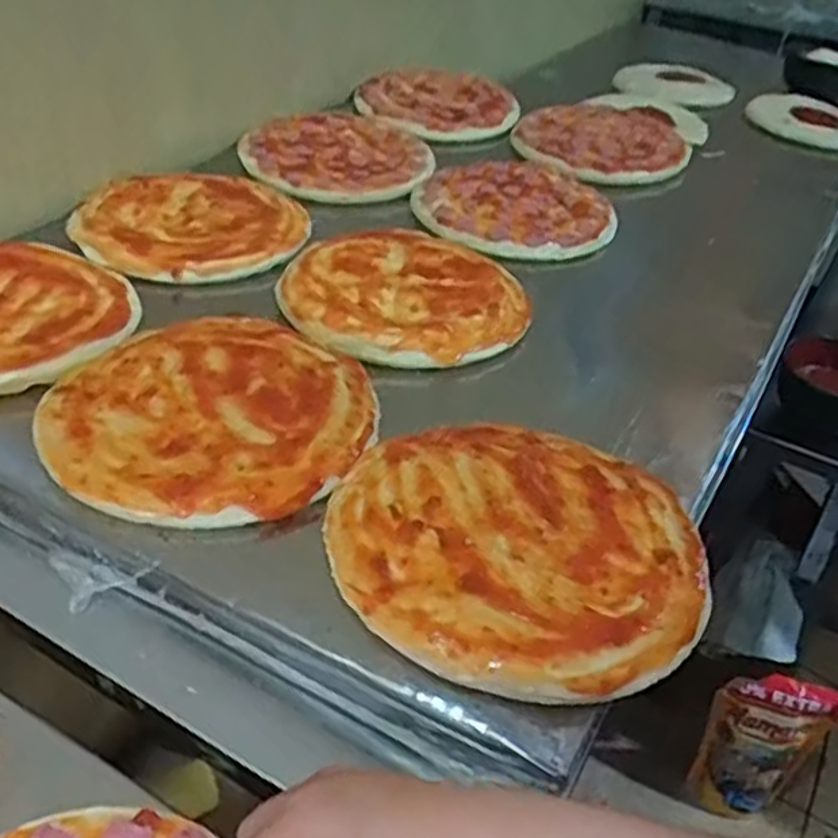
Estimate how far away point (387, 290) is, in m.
0.682
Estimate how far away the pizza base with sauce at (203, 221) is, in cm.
75.8
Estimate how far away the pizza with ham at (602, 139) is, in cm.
99.8
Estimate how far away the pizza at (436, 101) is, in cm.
104.8
